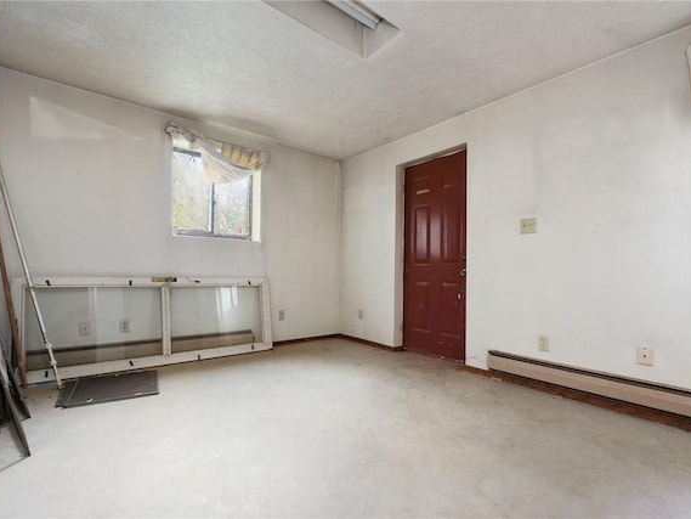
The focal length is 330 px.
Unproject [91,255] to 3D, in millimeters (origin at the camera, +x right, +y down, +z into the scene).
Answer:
(-2185, -32, 2801)

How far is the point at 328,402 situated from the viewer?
2225 mm

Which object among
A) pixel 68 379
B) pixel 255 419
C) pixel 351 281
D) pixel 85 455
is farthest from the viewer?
pixel 351 281

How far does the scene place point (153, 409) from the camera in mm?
2079

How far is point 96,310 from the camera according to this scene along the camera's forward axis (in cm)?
281

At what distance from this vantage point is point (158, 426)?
186cm

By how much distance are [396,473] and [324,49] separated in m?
2.47

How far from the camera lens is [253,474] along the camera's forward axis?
143 centimetres

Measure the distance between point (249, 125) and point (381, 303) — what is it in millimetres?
2430

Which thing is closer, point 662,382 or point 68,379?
point 662,382

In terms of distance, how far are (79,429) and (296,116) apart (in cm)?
288

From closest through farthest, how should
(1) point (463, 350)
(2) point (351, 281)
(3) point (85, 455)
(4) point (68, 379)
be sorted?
(3) point (85, 455), (4) point (68, 379), (1) point (463, 350), (2) point (351, 281)

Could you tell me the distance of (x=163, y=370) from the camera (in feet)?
9.47

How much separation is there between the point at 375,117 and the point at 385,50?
100 centimetres

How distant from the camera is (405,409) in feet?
7.04

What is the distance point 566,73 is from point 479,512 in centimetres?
287

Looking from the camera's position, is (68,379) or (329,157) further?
(329,157)

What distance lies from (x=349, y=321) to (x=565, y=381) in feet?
8.14

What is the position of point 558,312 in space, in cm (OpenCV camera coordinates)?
(159, 40, 251)

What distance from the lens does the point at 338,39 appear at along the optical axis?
2114mm

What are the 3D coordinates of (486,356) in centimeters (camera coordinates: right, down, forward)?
(123, 85, 291)

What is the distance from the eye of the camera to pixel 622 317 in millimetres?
2216

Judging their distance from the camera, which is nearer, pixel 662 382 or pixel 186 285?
pixel 662 382
